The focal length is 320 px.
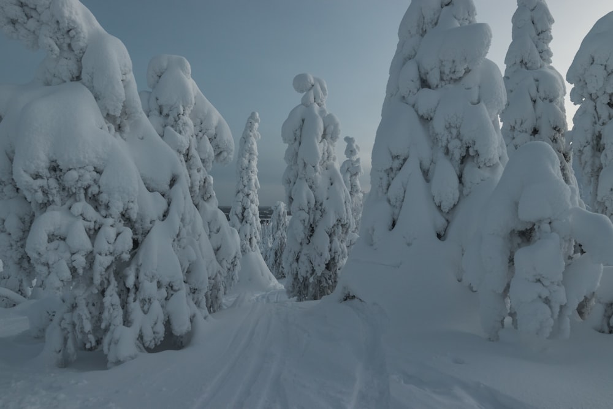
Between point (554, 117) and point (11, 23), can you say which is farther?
point (554, 117)

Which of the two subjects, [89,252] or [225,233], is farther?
[225,233]

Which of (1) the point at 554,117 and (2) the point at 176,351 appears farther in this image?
(1) the point at 554,117

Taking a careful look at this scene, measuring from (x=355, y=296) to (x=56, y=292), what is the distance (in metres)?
6.67

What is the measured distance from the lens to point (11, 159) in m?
5.94

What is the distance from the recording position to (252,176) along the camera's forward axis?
27500 millimetres

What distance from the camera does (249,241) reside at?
27.3 metres

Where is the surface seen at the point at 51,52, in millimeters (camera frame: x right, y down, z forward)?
(-5208, -3108, 6492)

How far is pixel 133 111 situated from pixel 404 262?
739 cm

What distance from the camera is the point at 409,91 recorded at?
932 cm

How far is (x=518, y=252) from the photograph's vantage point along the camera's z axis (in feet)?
17.1

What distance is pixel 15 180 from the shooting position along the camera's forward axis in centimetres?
555

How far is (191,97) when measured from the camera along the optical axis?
39.9 feet

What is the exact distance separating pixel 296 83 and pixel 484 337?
14.7 meters

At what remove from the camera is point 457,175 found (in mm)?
8289

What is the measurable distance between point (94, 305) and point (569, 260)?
8824 mm

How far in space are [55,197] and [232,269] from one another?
9.32 m

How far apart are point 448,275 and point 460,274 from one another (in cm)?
31

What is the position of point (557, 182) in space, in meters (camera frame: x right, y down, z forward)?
(4.10, -0.36, 5.19)

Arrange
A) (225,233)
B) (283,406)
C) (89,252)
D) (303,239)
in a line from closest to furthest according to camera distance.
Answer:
(283,406) → (89,252) → (225,233) → (303,239)

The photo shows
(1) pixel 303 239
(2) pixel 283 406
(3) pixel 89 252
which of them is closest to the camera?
(2) pixel 283 406

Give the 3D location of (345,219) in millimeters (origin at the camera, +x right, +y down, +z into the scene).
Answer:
(1975, 777, 16109)

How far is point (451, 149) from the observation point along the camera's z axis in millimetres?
8297
